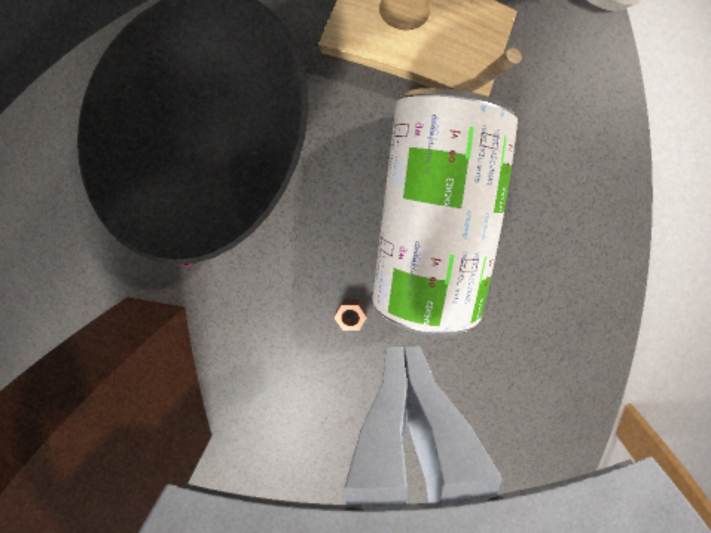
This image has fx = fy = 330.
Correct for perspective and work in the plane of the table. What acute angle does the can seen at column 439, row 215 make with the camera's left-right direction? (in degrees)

85

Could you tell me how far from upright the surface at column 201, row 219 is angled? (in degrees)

45

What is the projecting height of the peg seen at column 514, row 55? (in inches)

2.3

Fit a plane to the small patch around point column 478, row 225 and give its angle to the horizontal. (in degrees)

20

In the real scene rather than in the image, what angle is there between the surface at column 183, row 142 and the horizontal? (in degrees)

0

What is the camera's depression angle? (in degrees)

72

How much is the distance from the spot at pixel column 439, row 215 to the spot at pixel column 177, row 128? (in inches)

7.3

